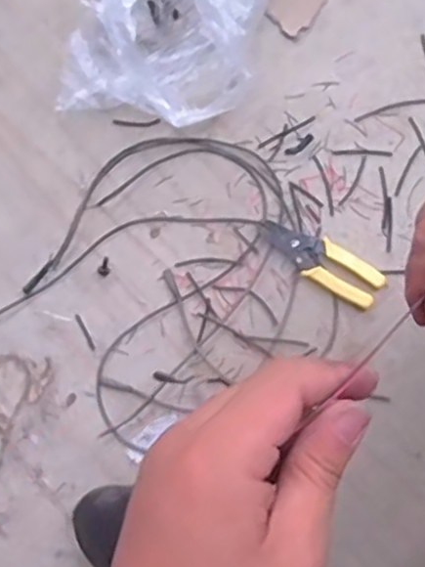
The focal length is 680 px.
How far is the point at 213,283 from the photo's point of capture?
2.683 feet

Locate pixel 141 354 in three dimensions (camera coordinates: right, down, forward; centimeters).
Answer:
(-8.2, 8.3, 81.8)

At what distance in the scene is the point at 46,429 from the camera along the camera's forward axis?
814 mm

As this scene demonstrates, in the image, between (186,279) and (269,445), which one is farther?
(186,279)

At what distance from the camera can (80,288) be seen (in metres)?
0.84

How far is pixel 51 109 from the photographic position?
875mm

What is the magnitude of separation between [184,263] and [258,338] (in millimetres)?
128

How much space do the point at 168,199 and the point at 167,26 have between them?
228mm

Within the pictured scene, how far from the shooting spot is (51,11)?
0.88 metres

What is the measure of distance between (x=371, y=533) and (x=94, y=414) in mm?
343

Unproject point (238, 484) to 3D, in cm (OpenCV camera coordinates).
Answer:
(0.9, 6.4, 21.8)

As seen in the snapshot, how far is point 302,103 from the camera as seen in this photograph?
33.01 inches

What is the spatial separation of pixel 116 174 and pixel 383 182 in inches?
13.09

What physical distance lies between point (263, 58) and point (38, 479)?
0.57 meters

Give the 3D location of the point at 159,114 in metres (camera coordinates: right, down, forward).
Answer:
(-0.063, -0.205, 0.827)

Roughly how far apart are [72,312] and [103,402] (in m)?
0.11

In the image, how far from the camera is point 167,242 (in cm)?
83.5

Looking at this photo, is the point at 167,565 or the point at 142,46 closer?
the point at 167,565

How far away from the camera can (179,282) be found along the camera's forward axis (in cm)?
82.2

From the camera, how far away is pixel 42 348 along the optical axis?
0.83 m

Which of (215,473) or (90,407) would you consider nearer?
(215,473)
